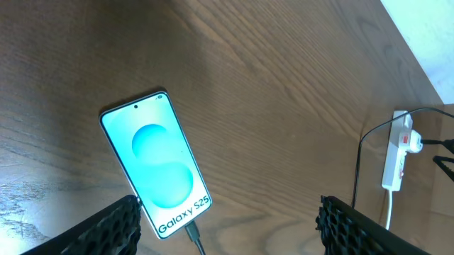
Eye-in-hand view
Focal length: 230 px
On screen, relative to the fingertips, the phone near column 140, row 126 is higher.
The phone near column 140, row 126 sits 15.9 cm from the gripper's fingertips.
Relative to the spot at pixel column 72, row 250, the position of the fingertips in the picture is higher.
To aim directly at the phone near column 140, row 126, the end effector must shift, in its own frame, down.
